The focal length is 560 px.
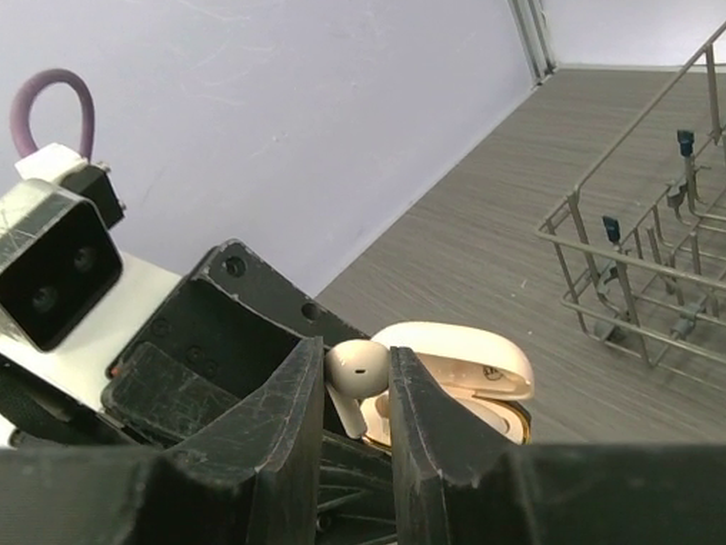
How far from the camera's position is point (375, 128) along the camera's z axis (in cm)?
78.9

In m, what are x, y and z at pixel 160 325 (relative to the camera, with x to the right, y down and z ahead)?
(-0.069, 0.018, 0.192)

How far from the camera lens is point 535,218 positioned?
63.3 centimetres

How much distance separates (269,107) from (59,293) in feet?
1.84

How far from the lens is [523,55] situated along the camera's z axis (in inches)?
35.22

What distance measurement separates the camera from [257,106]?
2.263 feet

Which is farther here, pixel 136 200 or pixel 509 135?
pixel 509 135

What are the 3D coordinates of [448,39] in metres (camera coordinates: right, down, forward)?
(0.121, -0.332, 0.809)

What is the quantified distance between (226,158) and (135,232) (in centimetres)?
14.0

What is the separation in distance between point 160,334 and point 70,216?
4.7 cm

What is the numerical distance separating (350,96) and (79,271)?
0.62 meters

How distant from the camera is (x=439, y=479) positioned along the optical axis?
62mm

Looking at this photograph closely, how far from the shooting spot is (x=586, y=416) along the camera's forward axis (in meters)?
0.44

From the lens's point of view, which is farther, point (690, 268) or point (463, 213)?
point (463, 213)

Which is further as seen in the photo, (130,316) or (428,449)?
(130,316)

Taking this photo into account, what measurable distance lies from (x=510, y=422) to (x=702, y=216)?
419mm

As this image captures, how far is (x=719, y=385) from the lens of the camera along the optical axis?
405 millimetres

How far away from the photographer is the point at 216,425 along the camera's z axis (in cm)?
9.1

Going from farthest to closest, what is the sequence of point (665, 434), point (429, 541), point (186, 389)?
point (665, 434)
point (186, 389)
point (429, 541)

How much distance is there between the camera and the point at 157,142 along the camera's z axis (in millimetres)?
640

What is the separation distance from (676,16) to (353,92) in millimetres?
410

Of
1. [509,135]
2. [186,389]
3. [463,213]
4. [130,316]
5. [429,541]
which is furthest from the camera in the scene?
[509,135]

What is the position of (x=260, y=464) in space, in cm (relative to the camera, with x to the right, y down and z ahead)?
(-1.4, 2.6, 7.4)
